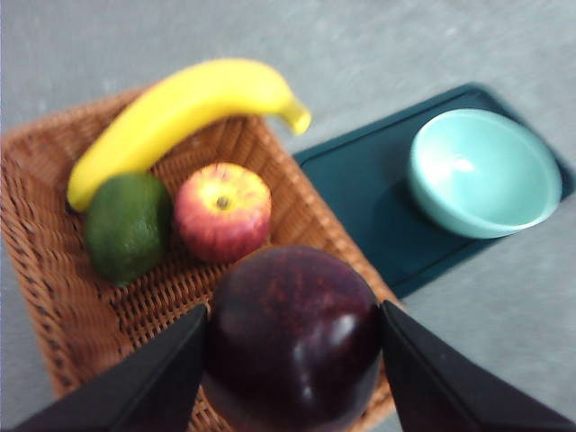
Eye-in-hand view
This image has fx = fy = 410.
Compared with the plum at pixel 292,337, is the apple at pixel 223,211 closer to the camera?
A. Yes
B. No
B
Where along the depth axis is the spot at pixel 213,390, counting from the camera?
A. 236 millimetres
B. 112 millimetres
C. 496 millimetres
B
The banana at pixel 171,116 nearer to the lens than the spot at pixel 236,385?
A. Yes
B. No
B
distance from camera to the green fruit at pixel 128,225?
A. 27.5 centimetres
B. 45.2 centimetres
A
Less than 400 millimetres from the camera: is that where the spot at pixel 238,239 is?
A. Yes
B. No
A
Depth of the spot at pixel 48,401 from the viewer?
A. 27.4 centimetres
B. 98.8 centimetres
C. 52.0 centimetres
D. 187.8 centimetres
A
